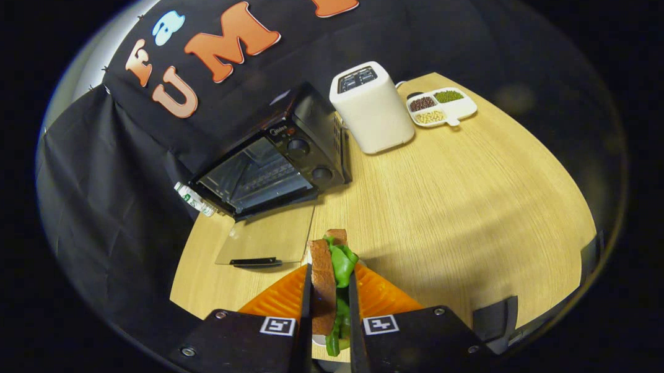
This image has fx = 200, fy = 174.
is the camera less than 20 cm away from the white divided dish at (x=442, y=106)
no
How far does the surface at (x=423, y=278) sit from the white divided dish at (x=442, y=106), in cm?
approx. 40.4 cm
In this picture, how far from the camera is the wooden table at (x=470, y=199), in cm?
approx. 24.0 cm
i need the depth for the surface at (x=250, y=51)
I need it in cm.
approx. 51.3 cm
